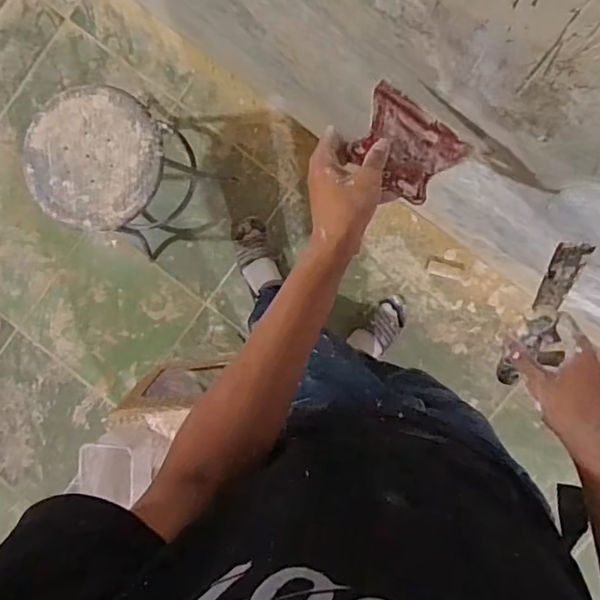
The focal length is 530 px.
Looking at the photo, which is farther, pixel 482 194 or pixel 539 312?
pixel 482 194

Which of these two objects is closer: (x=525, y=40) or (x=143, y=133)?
(x=525, y=40)

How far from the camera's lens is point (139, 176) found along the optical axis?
1022 mm

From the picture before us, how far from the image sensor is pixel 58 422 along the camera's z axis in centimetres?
169.5

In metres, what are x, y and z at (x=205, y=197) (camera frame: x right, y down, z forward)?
(-0.266, -0.289, 1.468)

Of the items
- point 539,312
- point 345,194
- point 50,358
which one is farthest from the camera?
point 50,358

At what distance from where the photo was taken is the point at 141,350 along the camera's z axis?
5.293ft

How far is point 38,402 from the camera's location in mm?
1682

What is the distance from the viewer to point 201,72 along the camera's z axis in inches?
58.86

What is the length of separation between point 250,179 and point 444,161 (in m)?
0.980

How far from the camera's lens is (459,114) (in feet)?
1.972

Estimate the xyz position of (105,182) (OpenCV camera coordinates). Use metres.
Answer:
(-0.389, -0.235, 1.044)

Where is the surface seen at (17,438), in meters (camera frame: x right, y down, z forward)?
(-0.910, 0.446, 1.705)

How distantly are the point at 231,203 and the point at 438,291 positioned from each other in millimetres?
632

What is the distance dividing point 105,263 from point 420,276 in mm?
929

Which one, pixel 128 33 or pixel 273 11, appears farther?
pixel 128 33

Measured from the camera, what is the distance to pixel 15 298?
1.644 metres

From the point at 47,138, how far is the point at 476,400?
1278 millimetres

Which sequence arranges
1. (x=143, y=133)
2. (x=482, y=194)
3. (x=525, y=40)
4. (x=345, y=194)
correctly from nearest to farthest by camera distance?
(x=525, y=40) < (x=345, y=194) < (x=482, y=194) < (x=143, y=133)

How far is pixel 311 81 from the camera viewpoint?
89.0 cm

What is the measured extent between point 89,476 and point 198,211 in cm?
74.6

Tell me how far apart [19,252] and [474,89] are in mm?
1493

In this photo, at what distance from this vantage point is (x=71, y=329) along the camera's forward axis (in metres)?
1.626
